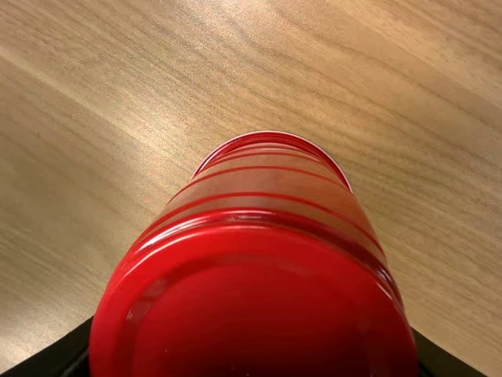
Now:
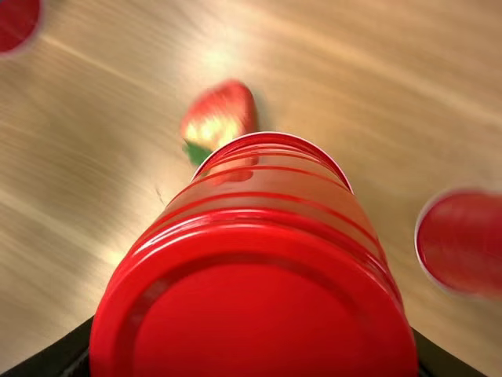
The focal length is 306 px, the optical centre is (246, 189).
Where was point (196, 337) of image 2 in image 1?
moved
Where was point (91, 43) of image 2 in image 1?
[24, 33]
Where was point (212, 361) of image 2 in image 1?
moved
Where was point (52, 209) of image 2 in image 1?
out of view
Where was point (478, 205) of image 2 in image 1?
out of view
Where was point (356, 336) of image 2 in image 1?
on the gripper
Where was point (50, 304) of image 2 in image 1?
out of view
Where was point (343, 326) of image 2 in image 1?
on the gripper
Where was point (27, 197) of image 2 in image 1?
out of view
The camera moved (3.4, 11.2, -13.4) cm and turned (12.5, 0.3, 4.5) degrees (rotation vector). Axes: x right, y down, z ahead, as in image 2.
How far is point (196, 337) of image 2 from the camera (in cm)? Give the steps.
Match in image 1: it moved, so can't triangulate
Depth by eye ≈ 5.6 cm
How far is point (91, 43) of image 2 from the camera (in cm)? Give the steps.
Match in image 1: (24, 33)
Lens distortion: small
Without the rotation = (24, 33) rotated by (-12.5, -0.3, -4.5) degrees = (30, 125)
Parallax in y = 125 − 43 = 82 px
Pixels from centre = 125 − 189 = -64 px
Depth = (focal length × move down − pixels from centre × move ahead) / parallax = (306 × 11.2 − (-64) × (-13.4)) / 82 = (3427.2 − 857.6) / 82 = 2569.6 / 82 = 31.3 cm
